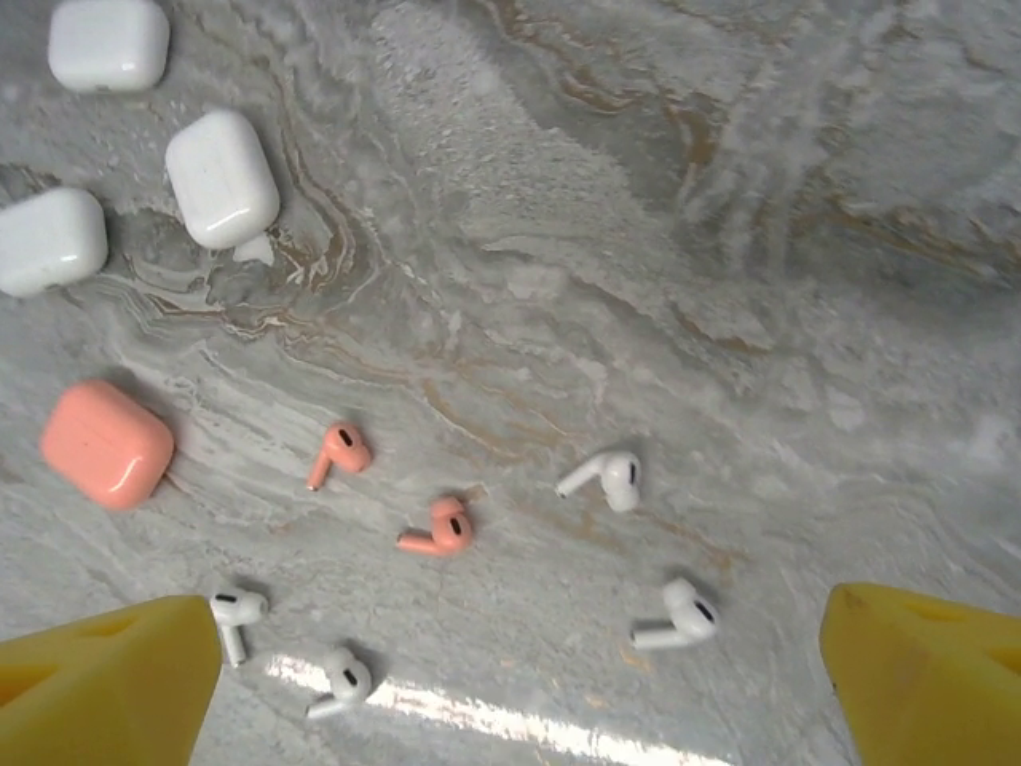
**From the camera's view, to reach the salmon-pink case at (112, 447), which way must the glossy white earbud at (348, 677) travel horizontally?**
left

**To get the glossy white earbud to the salmon-pink case at (112, 447), which way does it have to go in the frame: down or up?**
up

**Is the width of the white case at (220, 179) under 3 centimeters? (yes/no)**
no

**Should the white case at (220, 179) be slid right or left to be centred horizontally, assuming the camera doesn't move?**
right

**Vertically in the frame, which direction is the glossy white earbud from the white case at (220, 179): down or up?**
down

